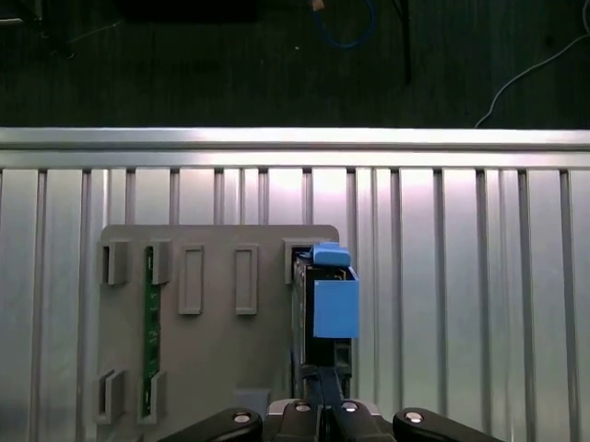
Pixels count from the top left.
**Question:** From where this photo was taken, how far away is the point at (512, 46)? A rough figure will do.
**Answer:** 118 centimeters

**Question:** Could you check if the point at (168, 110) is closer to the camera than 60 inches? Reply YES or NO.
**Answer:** YES

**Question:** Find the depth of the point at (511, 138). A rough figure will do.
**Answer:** 33 centimeters

